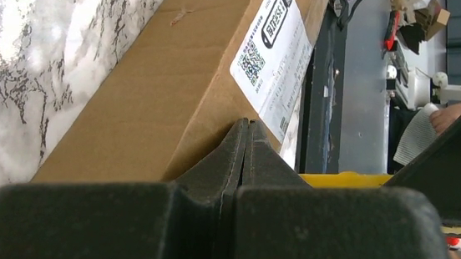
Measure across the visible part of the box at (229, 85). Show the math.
Actual size ≈ 9.5 cm
Edge pixels: (147, 25), (286, 127)
Apparent size = sqrt((286 - 147)^2 + (127 - 25)^2) = 172 px
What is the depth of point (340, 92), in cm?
51.8
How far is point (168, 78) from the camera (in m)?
0.14
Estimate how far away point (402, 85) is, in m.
1.06
